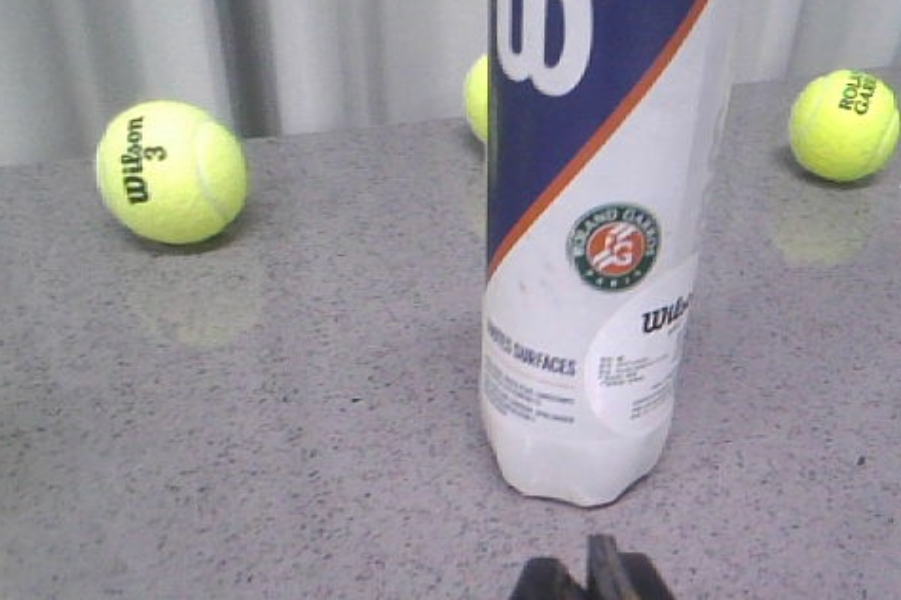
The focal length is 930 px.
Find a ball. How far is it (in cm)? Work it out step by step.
Location: (169, 164)
Edge pixels: (171, 101), (171, 243)
Apparent size = 243 - 101 = 142 px
Real size ≈ 6.7 cm
Distance from the camera = focal length × real size / apparent size = 930 × 6.7 / 142 = 43.9 cm
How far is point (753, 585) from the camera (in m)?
0.33
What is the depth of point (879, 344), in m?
0.45
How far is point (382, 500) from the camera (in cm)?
34.7
